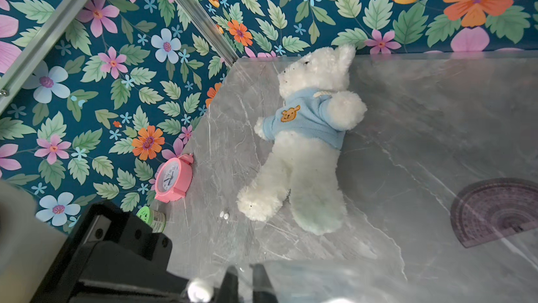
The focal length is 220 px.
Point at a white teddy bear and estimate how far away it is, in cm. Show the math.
Pixel: (323, 110)
Opposite edges: (290, 209), (327, 47)
Apparent size = √((327 − 290)² + (209 − 47)²) = 166 px
Physical size ≈ 25.8 cm
Distance = focal length × physical size ÷ apparent size = 220 × 25.8 ÷ 166 = 34.2 cm
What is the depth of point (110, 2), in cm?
53.4
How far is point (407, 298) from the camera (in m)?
0.256
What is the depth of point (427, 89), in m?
0.342
